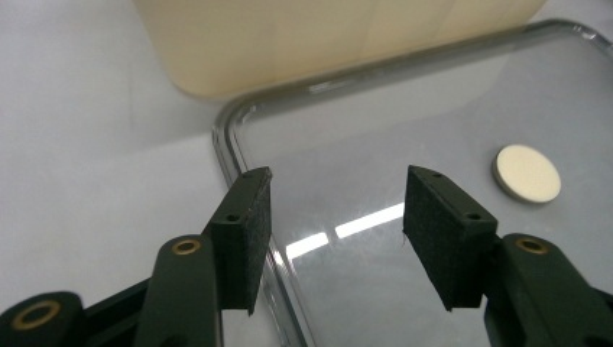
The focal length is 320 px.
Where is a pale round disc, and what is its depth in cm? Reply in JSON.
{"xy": [526, 175], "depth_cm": 17.0}
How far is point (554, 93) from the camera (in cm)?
21.2
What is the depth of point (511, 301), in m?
0.060
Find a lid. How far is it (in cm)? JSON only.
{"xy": [428, 109], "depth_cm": 19.4}
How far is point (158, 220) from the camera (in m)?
0.145
